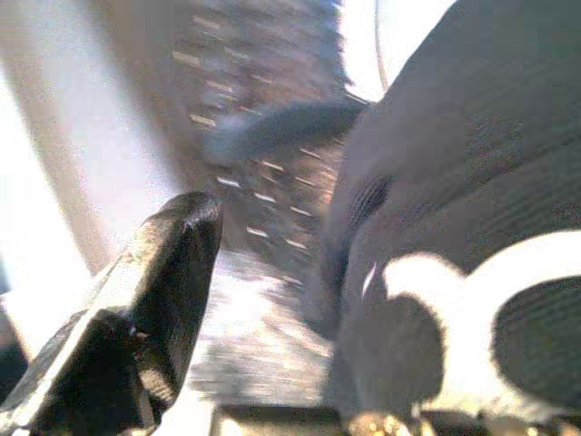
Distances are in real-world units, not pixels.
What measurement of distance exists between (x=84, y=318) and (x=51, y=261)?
165 millimetres

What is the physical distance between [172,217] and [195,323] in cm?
2.3

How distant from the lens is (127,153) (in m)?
0.227

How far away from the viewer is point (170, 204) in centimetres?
8.4

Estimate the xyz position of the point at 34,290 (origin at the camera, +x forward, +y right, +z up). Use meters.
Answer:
(0.212, -0.146, -0.044)

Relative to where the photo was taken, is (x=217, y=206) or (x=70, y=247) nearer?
(x=217, y=206)

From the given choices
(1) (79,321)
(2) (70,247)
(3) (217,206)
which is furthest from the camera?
(2) (70,247)

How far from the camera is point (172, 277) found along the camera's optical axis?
0.214 feet

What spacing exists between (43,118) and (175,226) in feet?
0.569

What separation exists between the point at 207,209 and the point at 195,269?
17 millimetres

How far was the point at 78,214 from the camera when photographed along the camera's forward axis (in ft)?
0.663

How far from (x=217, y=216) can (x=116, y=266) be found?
0.036m

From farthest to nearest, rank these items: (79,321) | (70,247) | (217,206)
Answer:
(70,247) > (217,206) > (79,321)

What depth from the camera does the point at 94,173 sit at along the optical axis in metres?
0.212

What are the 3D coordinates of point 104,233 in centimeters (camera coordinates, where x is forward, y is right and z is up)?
(20.9, -10.5, -1.2)

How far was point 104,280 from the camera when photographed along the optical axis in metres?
0.061

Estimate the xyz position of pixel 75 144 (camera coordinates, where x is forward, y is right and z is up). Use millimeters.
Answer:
(206, -119, 38)

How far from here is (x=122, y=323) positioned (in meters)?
0.055

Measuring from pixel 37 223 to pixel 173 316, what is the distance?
16.6 centimetres

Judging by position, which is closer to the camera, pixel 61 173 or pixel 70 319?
pixel 70 319

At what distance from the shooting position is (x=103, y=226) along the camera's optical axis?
210 millimetres

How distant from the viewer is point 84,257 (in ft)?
0.654

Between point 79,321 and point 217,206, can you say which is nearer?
point 79,321
